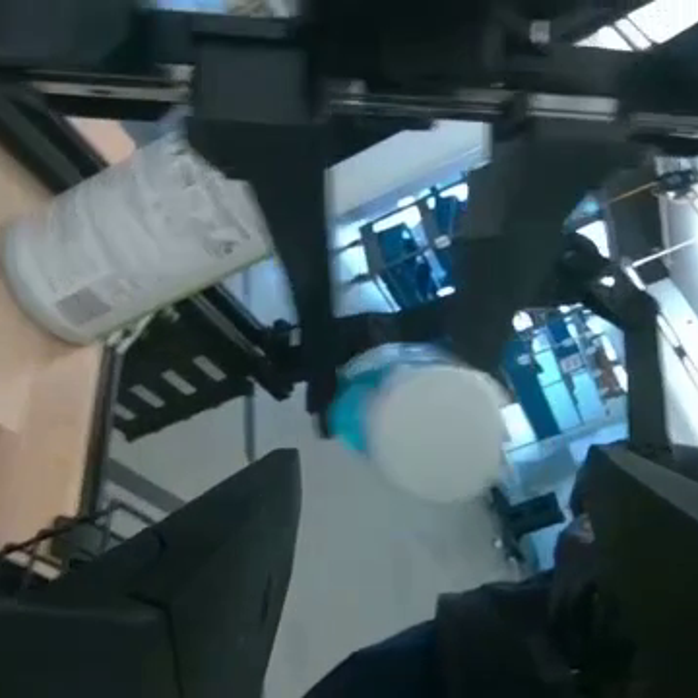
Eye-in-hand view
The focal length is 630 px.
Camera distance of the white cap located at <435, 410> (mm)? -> about 101 millimeters
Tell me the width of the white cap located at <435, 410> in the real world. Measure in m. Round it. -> about 0.02 meters
